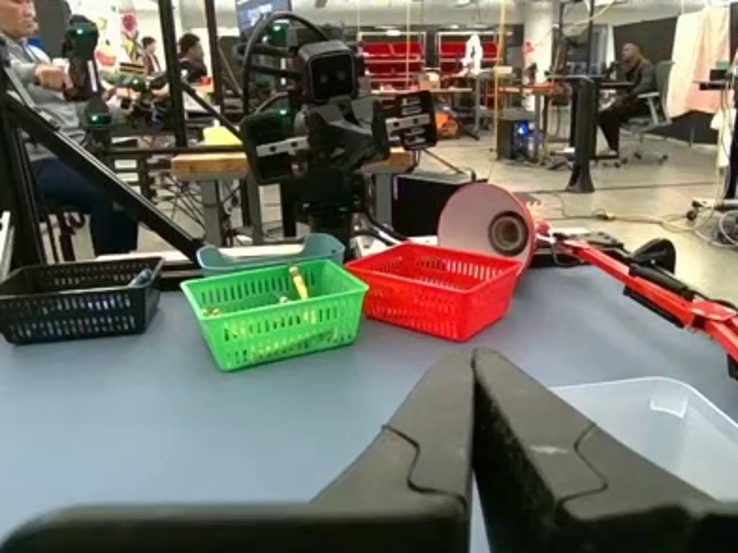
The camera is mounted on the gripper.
**Question:** Need the closer of the table @ (275, 427) and the black basket @ (78, 300) to the camera.
**Answer:** the table

**Question:** Work out how far the green basket @ (272, 311) is from the camera's viewpoint.
**Answer:** ~20.6 inches

**Question:** How far away from the viewer does the spot at (29, 230) sit?
**Answer:** ~28.4 inches

**Question:** Which one is closer up, the spot at (693, 264) or the spot at (209, 151)?
**Answer:** the spot at (209, 151)

**Question:** Does the spot at (612, 488) sit beyond the 5 inches mark from the camera?
**Answer:** no

